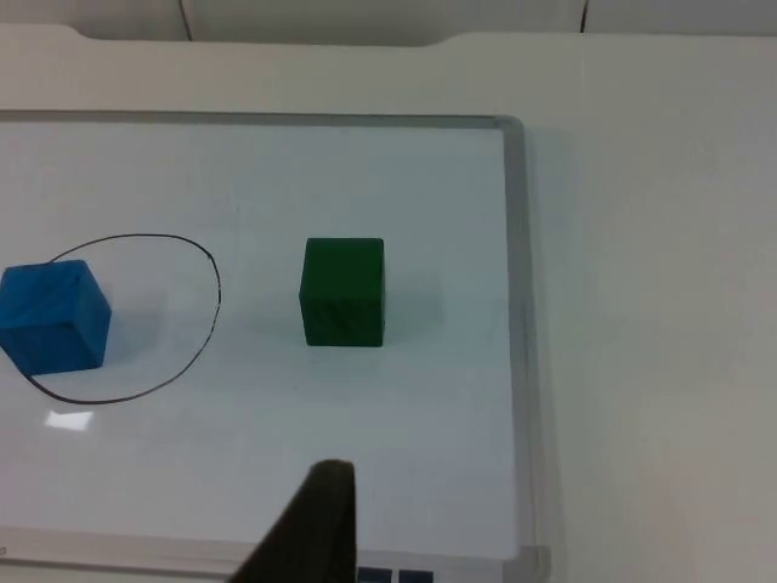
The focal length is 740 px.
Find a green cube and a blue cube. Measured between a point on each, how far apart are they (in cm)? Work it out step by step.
Green cube: at (344, 273), depth ≈ 44.6 cm
Blue cube: at (55, 310), depth ≈ 43.9 cm
Gap in the image plane ≈ 17.1 cm
Depth gap = 44.6 - 43.9 = 0.7 cm
Total distance = √(gap in the image plane² + depth gap²) = √(17.1² + 0.7²) = 17.1 cm
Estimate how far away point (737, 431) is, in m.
0.43
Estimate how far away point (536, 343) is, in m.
0.47
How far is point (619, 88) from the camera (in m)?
0.65
